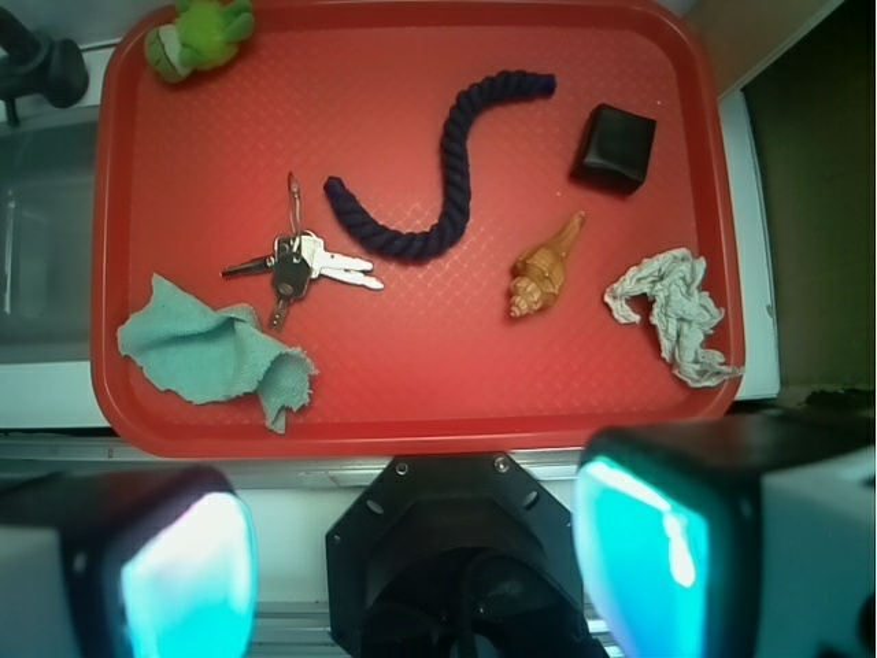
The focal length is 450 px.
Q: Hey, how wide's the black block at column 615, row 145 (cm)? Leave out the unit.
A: 4.3
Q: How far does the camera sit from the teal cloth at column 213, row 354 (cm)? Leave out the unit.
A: 26.7
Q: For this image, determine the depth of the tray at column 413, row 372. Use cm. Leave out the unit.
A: 28.1
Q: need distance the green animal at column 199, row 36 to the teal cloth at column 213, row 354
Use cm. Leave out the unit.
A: 19.7
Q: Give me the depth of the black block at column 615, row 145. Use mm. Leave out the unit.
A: 271
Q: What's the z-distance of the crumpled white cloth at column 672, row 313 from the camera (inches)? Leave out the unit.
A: 10.9
